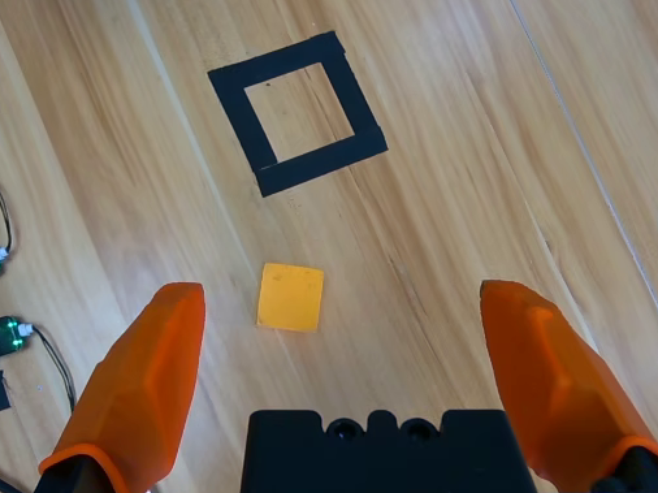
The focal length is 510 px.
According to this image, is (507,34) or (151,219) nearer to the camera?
(151,219)

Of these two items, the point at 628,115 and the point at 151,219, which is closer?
the point at 151,219

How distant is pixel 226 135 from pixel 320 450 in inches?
12.71

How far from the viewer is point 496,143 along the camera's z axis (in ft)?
1.333

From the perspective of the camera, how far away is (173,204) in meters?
0.356

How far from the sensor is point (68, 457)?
0.276 ft

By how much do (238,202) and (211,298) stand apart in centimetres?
7.1

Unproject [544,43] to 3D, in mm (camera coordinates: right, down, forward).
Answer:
(179, -168, 430)

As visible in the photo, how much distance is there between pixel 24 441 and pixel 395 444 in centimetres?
32.7

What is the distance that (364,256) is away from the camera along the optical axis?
1.223 ft

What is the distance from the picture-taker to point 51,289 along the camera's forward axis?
333 millimetres

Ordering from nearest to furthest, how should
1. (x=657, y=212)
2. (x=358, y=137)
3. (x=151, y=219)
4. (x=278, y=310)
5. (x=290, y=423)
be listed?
(x=290, y=423), (x=278, y=310), (x=151, y=219), (x=358, y=137), (x=657, y=212)

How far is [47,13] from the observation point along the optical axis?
363mm

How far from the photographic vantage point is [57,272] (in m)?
0.335

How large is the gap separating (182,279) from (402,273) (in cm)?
15.7

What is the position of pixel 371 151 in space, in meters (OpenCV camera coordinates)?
(0.032, -0.071, 0.387)

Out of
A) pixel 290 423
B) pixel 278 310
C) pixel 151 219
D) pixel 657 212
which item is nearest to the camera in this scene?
pixel 290 423

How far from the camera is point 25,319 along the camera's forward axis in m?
0.327

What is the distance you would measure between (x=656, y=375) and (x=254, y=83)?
384mm

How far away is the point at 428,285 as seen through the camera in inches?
14.86

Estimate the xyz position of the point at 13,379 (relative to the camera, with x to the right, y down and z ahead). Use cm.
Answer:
(-20.3, 8.5, 31.9)

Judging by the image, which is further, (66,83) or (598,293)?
(598,293)

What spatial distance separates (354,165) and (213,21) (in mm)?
149
